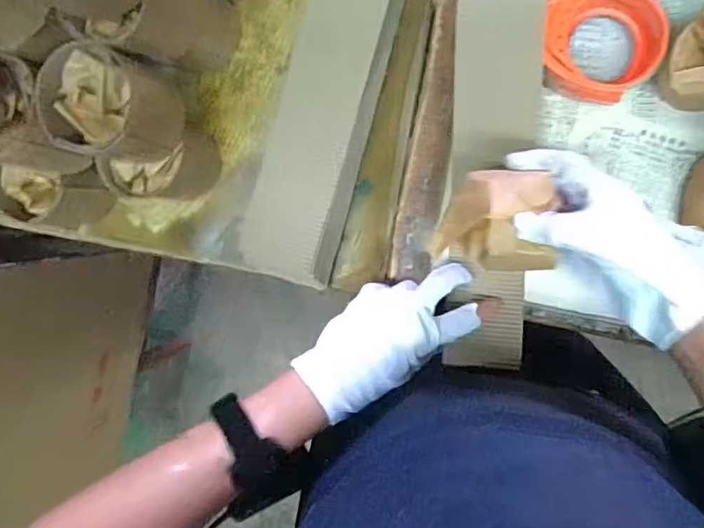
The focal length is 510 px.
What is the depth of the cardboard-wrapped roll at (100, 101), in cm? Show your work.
Edges: (34, 101), (184, 101)
Real span ≈ 12.2 cm
Span in pixels = 184 - 34 = 150 px
Depth = focal length · real span / span in pixels = 510 · 12.2 / 150 = 41.5 cm
